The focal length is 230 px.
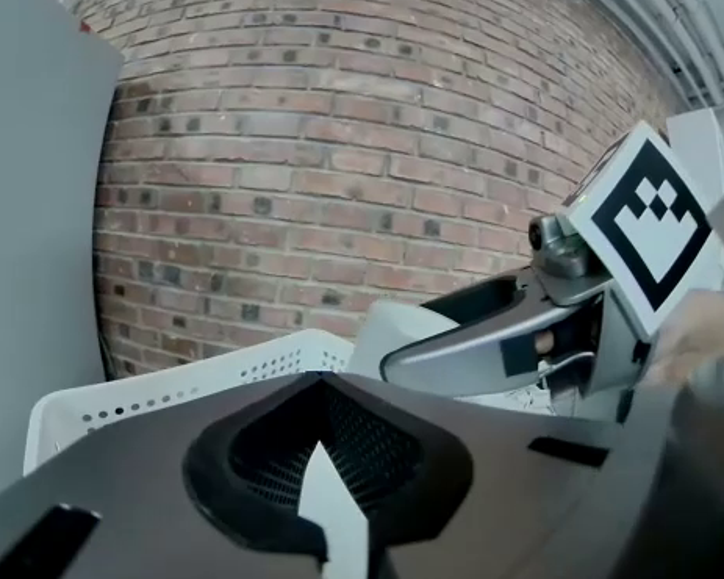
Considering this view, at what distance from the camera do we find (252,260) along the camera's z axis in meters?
0.455

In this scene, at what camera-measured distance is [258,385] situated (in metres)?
0.093

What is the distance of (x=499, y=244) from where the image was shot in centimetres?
54.1

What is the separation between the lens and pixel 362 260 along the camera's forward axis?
495 millimetres

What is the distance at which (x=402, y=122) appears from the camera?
435 millimetres

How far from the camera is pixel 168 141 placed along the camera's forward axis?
13.82 inches

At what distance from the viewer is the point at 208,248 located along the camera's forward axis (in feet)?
1.414

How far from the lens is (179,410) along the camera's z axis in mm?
63

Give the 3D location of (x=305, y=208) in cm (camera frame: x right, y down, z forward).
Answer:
(-11.1, -16.3, 44.7)

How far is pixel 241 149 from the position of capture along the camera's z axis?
391 mm

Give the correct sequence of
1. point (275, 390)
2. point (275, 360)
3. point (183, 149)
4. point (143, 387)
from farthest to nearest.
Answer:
point (183, 149)
point (275, 360)
point (143, 387)
point (275, 390)

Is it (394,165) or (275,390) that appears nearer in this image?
(275,390)

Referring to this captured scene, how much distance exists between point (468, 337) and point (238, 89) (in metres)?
0.596

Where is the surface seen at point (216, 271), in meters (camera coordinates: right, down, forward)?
(-0.312, -0.033, 0.446)

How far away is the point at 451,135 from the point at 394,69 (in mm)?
196

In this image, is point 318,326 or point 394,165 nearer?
point 394,165

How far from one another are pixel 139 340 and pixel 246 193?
48.3 centimetres

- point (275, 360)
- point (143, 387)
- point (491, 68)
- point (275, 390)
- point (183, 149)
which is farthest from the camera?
point (491, 68)

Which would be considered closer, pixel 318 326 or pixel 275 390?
pixel 275 390

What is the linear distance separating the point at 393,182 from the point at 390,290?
0.230 meters

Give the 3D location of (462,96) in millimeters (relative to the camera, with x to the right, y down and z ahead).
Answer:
(255, -437, 440)

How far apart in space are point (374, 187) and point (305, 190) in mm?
142

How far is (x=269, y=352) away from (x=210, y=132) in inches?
18.52
